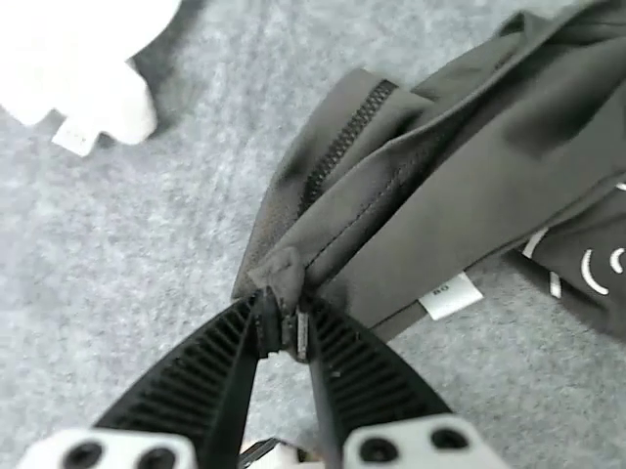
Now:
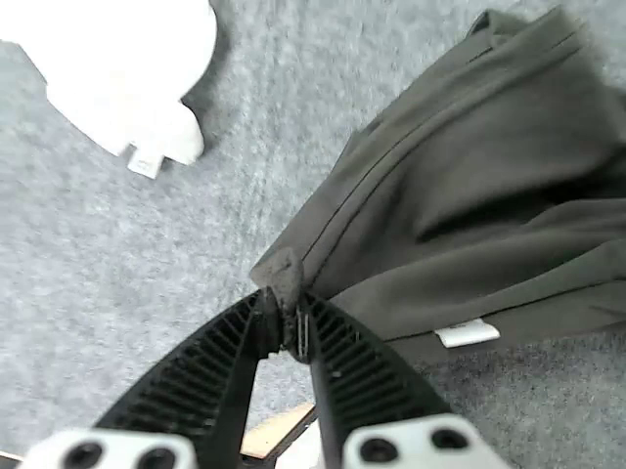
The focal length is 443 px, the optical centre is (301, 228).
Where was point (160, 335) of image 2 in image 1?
[81, 345]
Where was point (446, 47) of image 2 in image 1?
[473, 46]
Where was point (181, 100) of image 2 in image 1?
[131, 60]
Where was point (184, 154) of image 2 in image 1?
[129, 132]
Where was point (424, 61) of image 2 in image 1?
[445, 58]
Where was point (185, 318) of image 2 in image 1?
[113, 328]
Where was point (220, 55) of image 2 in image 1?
[189, 10]
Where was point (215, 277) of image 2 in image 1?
[157, 285]
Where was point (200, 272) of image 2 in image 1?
[137, 276]
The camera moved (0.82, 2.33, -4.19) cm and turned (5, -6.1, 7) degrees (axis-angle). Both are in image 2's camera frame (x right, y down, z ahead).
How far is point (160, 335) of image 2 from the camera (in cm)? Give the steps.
Match in image 1: (81, 345)
Lens distortion: small
With the camera's turn undone = (81, 345) rotated by (-5, 6.1, -7) degrees = (149, 404)
Parallax in y = 404 − 335 = 69 px
Pixels from centre = 404 − 228 = 176 px
Depth = (focal length × move down − pixels from centre × move ahead) ÷ parallax = (443 × 2.33 − 176 × (-4.19)) ÷ 69 = (1032.19 − (-737.44)) ÷ 69 = 1769.63 ÷ 69 = 25.6 cm
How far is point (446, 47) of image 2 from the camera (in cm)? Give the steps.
Match in image 1: (473, 46)
Lens distortion: small
With the camera's turn undone = (473, 46) rotated by (-5, 6.1, -7) degrees = (501, 60)
Parallax in x = 501 − 446 = 55 px
Pixels from centre = 501 − 301 = 200 px
Depth = (focal length × move right − pixels from centre × move ahead) ÷ parallax = (443 × 0.82 − 200 × (-4.19)) ÷ 55 = (363.26 − (-838)) ÷ 55 = 1201.26 ÷ 55 = 21.8 cm
